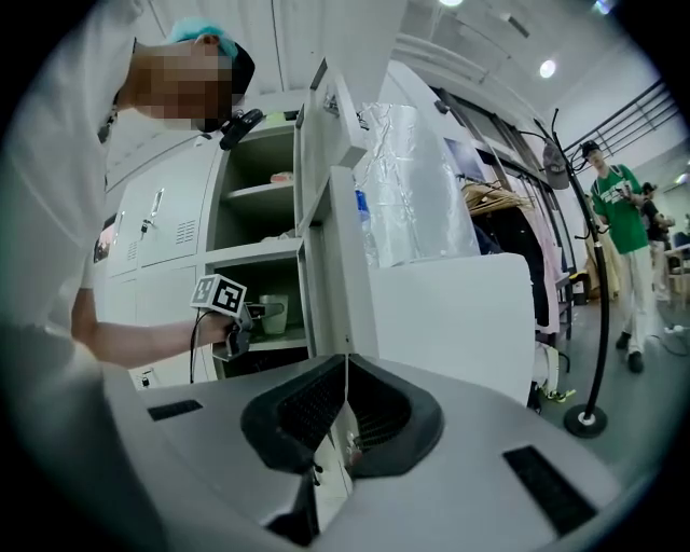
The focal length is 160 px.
Operator: Is the open locker door at (325, 206) farther from the camera than the cup at (272, 314)? True or false?
Robot: False
Operator: Estimate the camera's range to the point at (259, 198). [centimeters]
Robot: 45.8 cm
Operator: For the point at (487, 293) and the point at (354, 331), whose distance to the camera is larger?
Robot: The point at (487, 293)
Operator: Of the point at (389, 376) and the point at (263, 307), is the latter farther from the camera? True or false?
Robot: True
Operator: Please report the distance between the lens and the point at (446, 305). [centimeters]
Robot: 23.3 cm
Operator: How far does the point at (446, 290) lie from the point of view of this shot? [centimeters]
Robot: 23.7 cm
